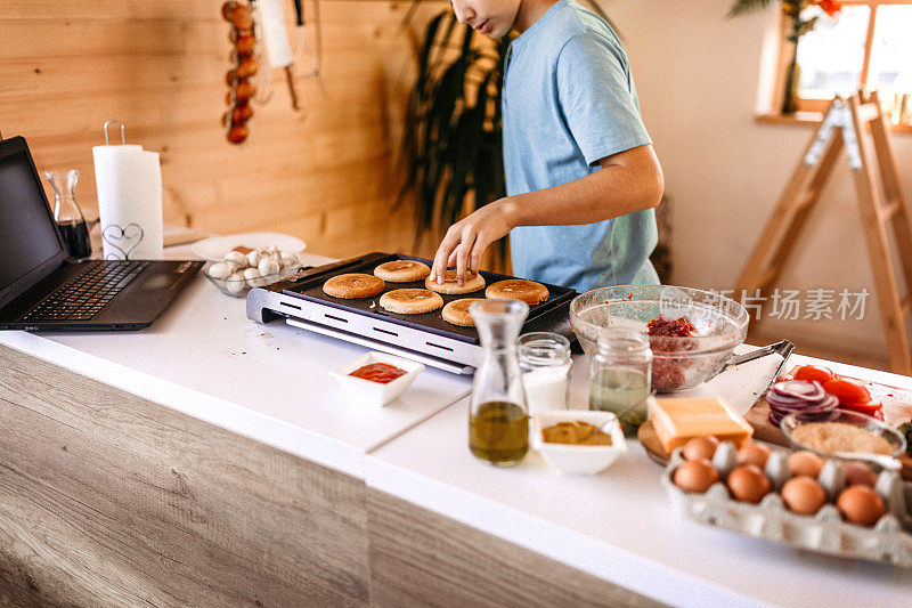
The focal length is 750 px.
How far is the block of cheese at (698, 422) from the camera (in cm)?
94.3
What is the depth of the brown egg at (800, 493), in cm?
78.5
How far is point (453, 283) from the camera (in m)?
1.42
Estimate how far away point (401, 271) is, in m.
1.51
